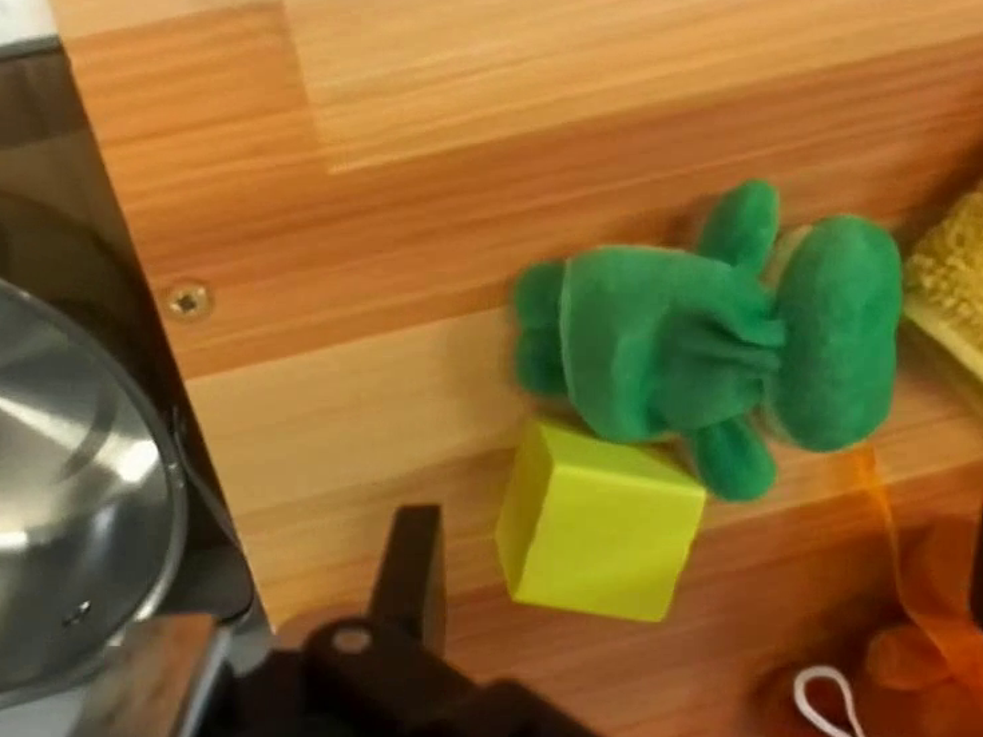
1. With pixel rows counted downward from the top edge, which has the larger row number, the smooth-faced yellow block at (x=603, y=500) or the green plush toy? Format: JSON
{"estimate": "the smooth-faced yellow block"}
2. If this picture were projected onto a screen, which side would the green plush toy be on for the audience in front: right or left? Format: JSON
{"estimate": "right"}
3. If the green plush toy must end up exactly halfway across the photo, which way does it travel, left or right? Format: JSON
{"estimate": "left"}
